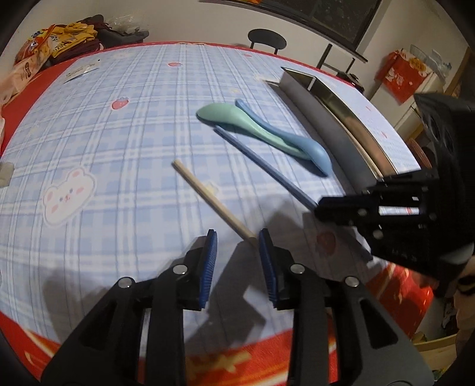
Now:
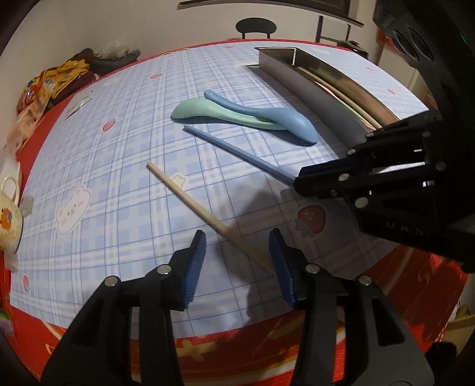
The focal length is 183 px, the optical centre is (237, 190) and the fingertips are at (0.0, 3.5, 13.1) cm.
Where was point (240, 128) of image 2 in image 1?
[267, 147]
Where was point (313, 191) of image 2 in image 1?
[332, 219]
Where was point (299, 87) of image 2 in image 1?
[318, 119]
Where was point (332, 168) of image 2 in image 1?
[349, 202]
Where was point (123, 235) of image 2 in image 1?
[142, 241]
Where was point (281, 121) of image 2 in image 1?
[306, 150]
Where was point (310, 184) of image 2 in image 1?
[331, 213]
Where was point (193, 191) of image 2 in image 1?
[228, 204]
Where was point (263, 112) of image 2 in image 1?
[291, 138]
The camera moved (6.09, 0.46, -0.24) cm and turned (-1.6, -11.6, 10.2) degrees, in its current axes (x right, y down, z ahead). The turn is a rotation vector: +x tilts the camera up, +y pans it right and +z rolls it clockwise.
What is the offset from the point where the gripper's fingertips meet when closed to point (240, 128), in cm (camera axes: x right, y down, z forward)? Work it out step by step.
Match in image 1: (267, 147)
Lens distortion: small
Corrected for the turn = (267, 147) rotated by (1.6, 11.6, -10.2) degrees = (298, 131)
Disparity in x = 298 − 240 = 58 px
Pixels from centre = 298 − 237 = 61 px
Depth = (focal length × move right − pixels from centre × move ahead) / disparity = (183 × 6.09 − 61 × (-0.24)) / 58 = (1114.47 − (-14.64)) / 58 = 1129.11 / 58 = 19.5 cm
Right of the camera ≈ 0.3 cm
Down from the camera ≈ -6.9 cm
Offset = (right, down, depth) − fingertips = (0.3, -6.9, 19.5) − (0.0, 3.5, 13.1) = (0.3, -10.4, 6.4) cm
Between the fingers? no
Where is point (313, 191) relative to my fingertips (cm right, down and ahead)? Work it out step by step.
Match in image 1: (332, 219)
Lens distortion: too large to triangulate
Depth ≈ 13.2 cm
Right of the camera ≈ 5.8 cm
Down from the camera ≈ 0.1 cm
Offset = (right, down, depth) − fingertips = (5.8, 0.1, 13.2) − (0.0, 3.5, 13.1) = (5.8, -3.4, 0.1) cm
Between the fingers? no
